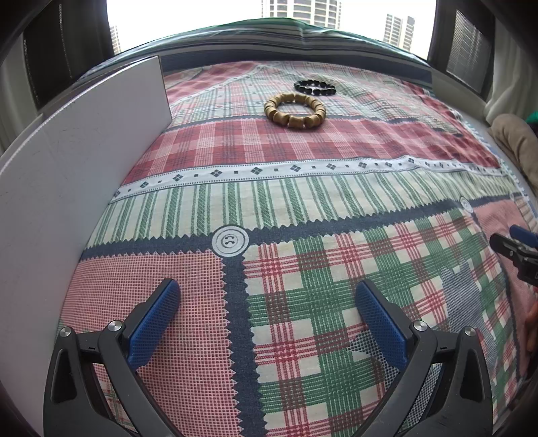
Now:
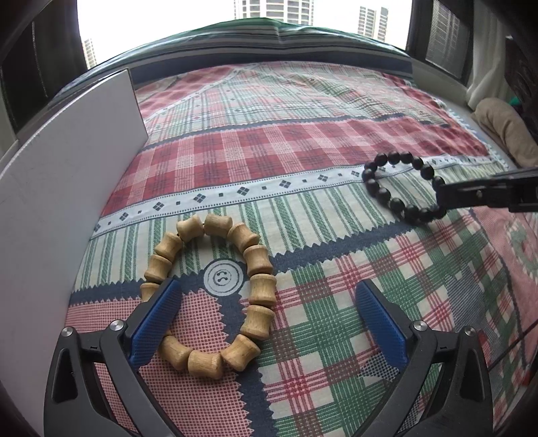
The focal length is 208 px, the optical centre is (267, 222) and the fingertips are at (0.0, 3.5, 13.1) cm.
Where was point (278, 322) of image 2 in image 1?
[275, 285]
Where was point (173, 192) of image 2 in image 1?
[192, 166]
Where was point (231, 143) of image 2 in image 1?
[249, 130]
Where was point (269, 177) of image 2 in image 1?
[281, 162]
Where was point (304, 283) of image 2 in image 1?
[304, 252]
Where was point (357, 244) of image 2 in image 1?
[357, 225]
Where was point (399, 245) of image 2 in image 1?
[398, 232]
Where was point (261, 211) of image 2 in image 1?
[271, 189]
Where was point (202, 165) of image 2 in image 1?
[221, 146]
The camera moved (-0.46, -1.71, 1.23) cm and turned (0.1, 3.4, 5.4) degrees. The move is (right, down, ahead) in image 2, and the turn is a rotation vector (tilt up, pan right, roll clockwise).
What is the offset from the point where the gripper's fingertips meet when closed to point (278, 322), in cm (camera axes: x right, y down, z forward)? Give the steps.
Same point in image 1: (275, 285)
Lens distortion: too large to triangulate
Depth by eye ≈ 10.0 cm
Right of the camera ≈ 0.6 cm
Down from the camera ≈ 5.2 cm
From the fingertips = (right, down, depth) - fingertips = (0.6, 5.2, 10.0) - (0.0, 3.5, 13.1) = (0.6, 1.7, -3.1) cm
Between the fingers? maybe
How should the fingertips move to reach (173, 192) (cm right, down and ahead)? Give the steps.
Same point in image 1: (192, 166)
Lens distortion: too large to triangulate
Depth by eye ≈ 15.2 cm
Right of the camera ≈ -7.4 cm
Down from the camera ≈ -2.4 cm
From the fingertips = (right, down, depth) - fingertips = (-7.4, -2.4, 15.2) - (0.0, 3.5, 13.1) = (-7.4, -5.9, 2.1) cm
Between the fingers? no
